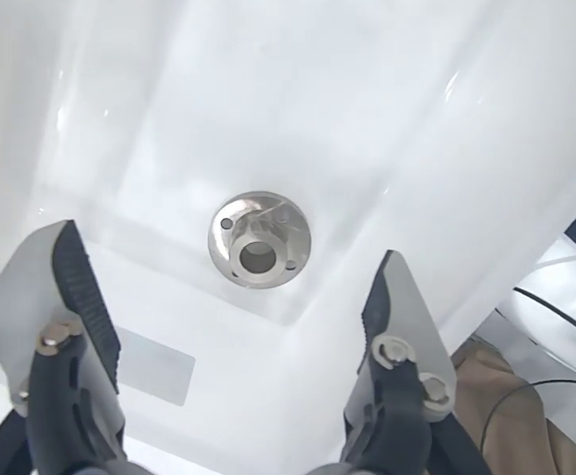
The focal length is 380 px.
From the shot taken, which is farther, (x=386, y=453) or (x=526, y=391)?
(x=526, y=391)

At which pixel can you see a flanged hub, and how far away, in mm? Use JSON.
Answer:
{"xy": [259, 243], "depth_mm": 198}

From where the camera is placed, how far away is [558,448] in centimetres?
60.2

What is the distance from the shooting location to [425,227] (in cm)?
21.2

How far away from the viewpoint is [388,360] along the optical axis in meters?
0.095

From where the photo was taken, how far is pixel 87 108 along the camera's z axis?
175mm

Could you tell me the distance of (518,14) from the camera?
0.581 feet

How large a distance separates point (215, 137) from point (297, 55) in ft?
0.172

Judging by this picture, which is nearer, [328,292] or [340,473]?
[340,473]

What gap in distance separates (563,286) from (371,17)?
1.784 feet

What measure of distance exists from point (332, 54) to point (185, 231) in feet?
0.370

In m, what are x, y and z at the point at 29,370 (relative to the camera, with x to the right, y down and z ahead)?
(-0.059, 0.031, 0.077)

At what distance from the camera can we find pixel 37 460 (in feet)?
0.202

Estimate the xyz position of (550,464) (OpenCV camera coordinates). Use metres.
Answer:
(0.375, 0.324, 0.582)

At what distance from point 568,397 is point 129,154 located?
1.049 metres

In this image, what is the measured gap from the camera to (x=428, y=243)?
21.3 cm

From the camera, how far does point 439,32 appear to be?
0.178m

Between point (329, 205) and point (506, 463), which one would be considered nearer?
point (329, 205)
